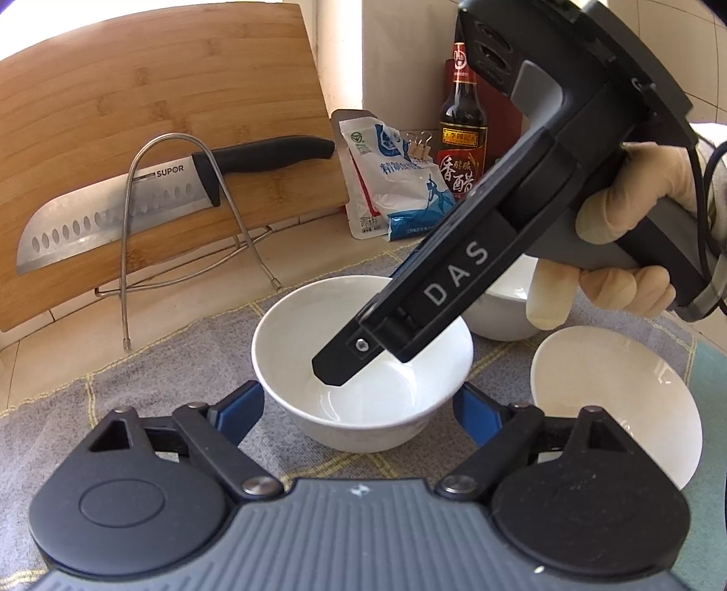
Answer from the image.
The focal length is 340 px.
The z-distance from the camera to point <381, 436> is 12.6 cm.
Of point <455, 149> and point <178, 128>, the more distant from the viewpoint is point <455, 149>.
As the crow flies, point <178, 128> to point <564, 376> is 33.0 cm.
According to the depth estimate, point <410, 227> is 37.4 cm from the camera.
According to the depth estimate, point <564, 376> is 16.1 cm from the camera.
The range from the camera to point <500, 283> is 27.6 cm.
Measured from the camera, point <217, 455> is 6.9 cm away.
